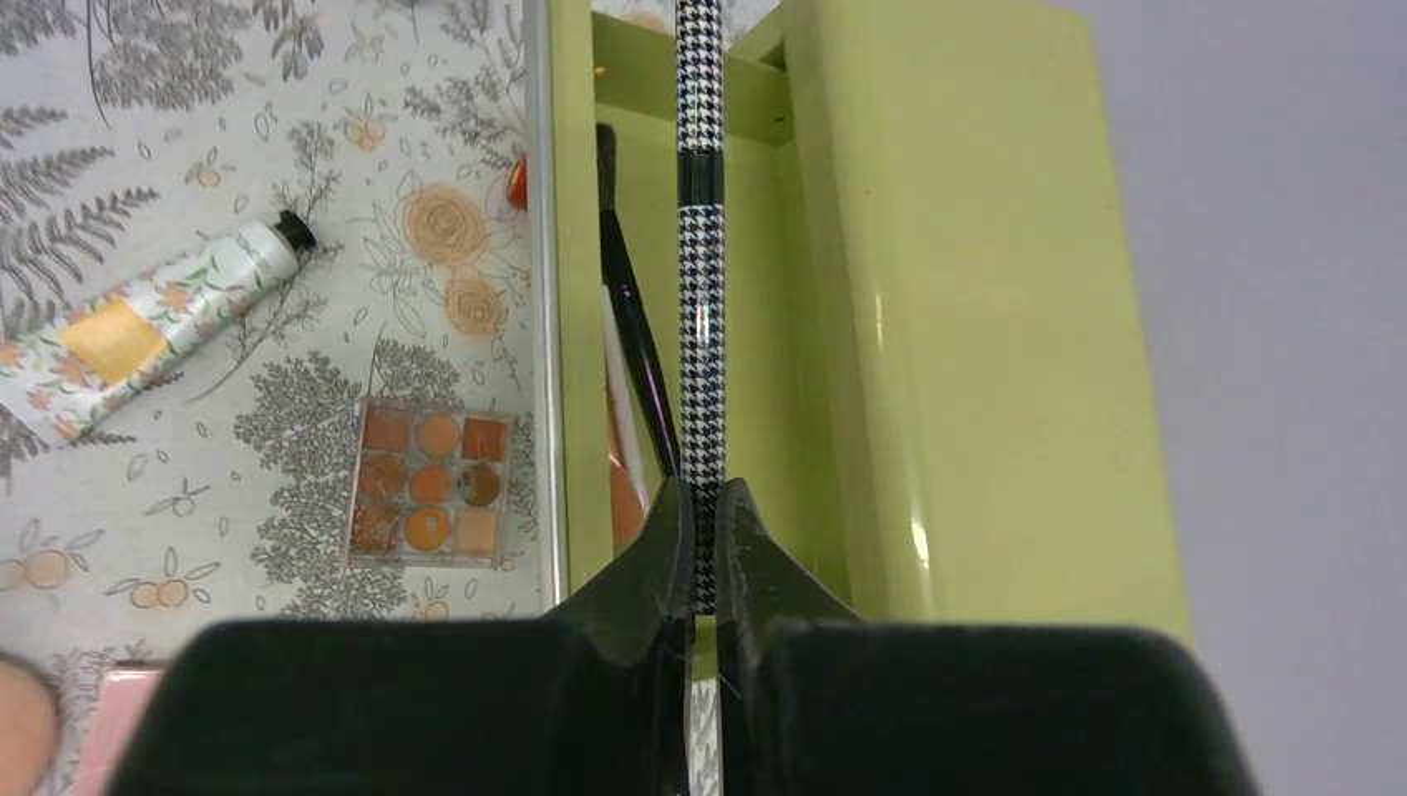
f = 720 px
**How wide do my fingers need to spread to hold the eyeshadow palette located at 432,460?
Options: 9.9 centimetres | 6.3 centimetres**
6.3 centimetres

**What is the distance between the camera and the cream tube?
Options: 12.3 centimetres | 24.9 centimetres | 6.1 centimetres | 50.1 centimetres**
24.9 centimetres

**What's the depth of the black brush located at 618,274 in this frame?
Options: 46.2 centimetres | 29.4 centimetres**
29.4 centimetres

